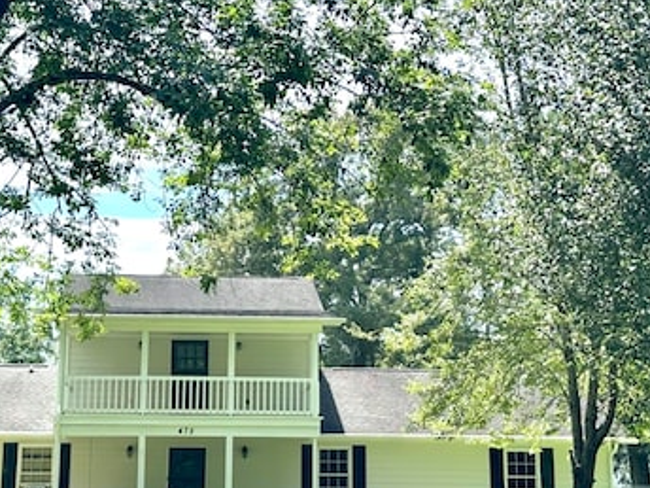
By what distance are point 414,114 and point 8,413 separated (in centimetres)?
1607

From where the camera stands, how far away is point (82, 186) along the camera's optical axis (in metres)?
17.3

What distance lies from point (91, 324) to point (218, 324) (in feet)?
15.6

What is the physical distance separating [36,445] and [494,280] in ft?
40.2

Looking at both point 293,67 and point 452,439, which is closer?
point 293,67

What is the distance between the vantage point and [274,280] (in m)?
27.4

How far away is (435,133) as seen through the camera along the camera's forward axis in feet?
48.0

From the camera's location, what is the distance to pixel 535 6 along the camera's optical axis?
13.7m

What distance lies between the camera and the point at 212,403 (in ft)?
81.5

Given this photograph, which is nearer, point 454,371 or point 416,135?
point 416,135

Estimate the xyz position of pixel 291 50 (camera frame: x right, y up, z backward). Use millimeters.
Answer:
(-415, 2426, -14097)

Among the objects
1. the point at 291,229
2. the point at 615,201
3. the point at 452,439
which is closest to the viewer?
the point at 615,201

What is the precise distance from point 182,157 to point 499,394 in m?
7.67

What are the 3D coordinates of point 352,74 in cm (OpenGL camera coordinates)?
(36, 223, -1491)

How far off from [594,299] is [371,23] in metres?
5.18

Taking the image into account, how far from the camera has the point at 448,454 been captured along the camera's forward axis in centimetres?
2756

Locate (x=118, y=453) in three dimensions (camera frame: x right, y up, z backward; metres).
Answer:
(-4.86, -4.90, -26.50)

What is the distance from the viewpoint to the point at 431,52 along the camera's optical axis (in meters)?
15.5

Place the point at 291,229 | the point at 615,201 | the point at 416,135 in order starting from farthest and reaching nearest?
1. the point at 291,229
2. the point at 416,135
3. the point at 615,201

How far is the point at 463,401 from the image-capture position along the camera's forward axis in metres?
21.7

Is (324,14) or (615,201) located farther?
(324,14)

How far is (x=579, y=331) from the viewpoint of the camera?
42.1 ft

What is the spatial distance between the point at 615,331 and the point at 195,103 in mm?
5146
